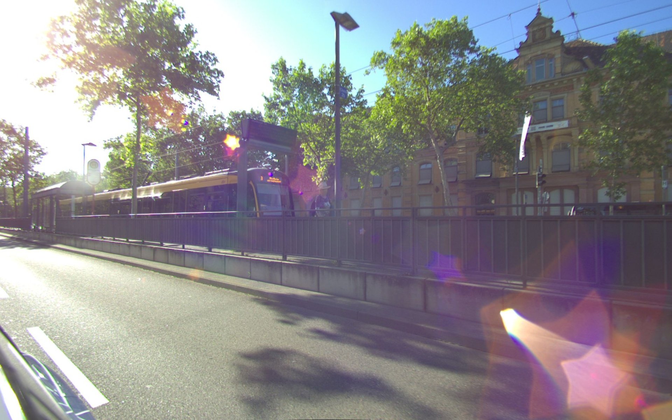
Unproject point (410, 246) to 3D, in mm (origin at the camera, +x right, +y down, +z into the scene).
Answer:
(1143, 522, 4986)

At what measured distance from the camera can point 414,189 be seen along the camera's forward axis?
44249 millimetres

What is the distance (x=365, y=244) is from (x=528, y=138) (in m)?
33.2

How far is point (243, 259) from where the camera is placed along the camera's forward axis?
7.66m

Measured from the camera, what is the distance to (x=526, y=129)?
30.9 meters

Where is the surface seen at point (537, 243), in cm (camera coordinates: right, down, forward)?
(235, 38, 397)

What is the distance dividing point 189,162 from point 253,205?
47.6m

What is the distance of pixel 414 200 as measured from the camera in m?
44.2

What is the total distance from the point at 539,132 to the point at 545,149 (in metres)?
1.81

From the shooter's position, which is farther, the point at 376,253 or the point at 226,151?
the point at 226,151

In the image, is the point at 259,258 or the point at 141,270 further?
the point at 141,270

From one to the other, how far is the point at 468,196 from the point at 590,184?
10.5 meters

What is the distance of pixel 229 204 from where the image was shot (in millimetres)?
14818

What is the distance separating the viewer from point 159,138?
48747mm

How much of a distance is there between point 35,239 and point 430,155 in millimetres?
38396

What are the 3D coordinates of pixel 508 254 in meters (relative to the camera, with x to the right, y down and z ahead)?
(2.11, 0.52, 4.16)

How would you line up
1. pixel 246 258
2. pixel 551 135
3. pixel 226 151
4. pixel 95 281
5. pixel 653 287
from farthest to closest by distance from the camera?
pixel 226 151 → pixel 551 135 → pixel 95 281 → pixel 246 258 → pixel 653 287

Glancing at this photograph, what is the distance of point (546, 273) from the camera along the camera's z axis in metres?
3.89

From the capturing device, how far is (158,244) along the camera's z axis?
35.0 feet

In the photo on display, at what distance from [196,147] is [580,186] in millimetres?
47552

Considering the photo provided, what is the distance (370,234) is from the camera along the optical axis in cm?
544

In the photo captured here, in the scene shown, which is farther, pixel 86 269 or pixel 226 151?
pixel 226 151

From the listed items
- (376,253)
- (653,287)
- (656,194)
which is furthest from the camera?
(656,194)
